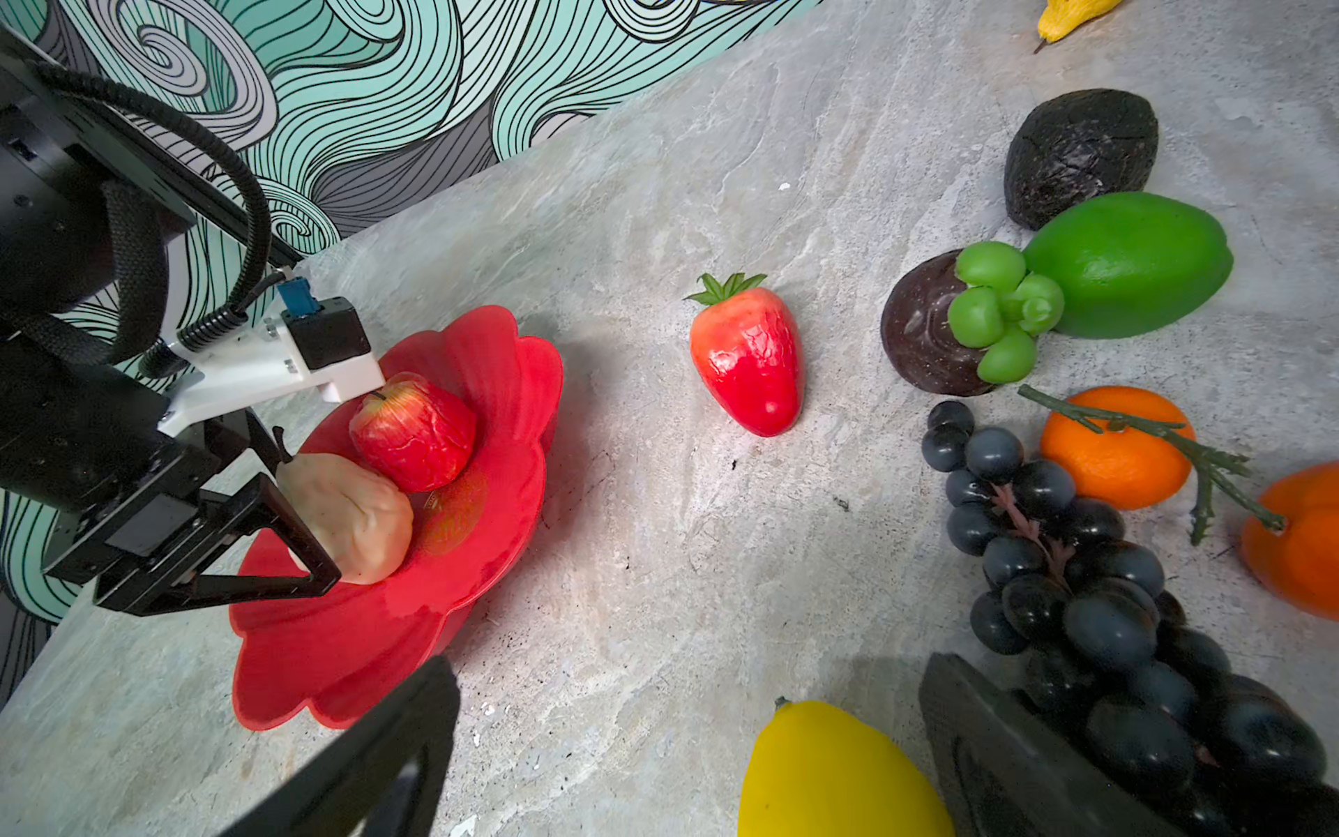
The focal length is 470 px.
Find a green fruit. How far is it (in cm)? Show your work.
Location: (1130, 264)
Edges: (1103, 196), (1160, 327)
Size in the image = √((1160 - 1103)² + (327 - 196)²) = 143 px
True size ≈ 5.4 cm
Distance from the camera = focal length · true size / size in the image = 470 · 5.4 / 143 = 17.7 cm
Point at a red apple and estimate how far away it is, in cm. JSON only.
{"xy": [413, 434], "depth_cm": 29.9}
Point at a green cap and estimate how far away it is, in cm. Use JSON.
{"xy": [977, 319], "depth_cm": 17.4}
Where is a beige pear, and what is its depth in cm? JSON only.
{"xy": [354, 522], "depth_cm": 28.3}
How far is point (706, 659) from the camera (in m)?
0.213
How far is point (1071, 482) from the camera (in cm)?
16.0
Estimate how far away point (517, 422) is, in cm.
33.7
